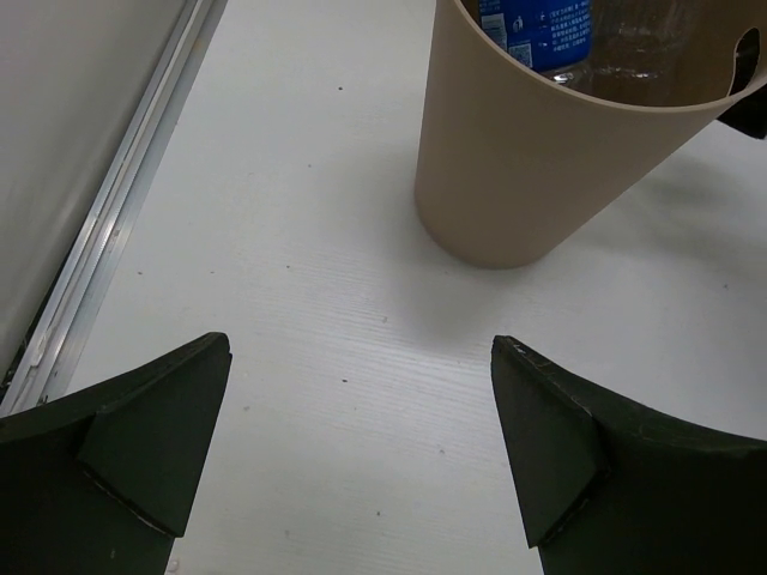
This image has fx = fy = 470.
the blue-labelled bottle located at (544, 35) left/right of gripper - right
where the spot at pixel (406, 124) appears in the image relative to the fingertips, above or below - above
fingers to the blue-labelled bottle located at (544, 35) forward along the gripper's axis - 8.0 inches
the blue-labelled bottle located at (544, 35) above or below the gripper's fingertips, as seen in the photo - above
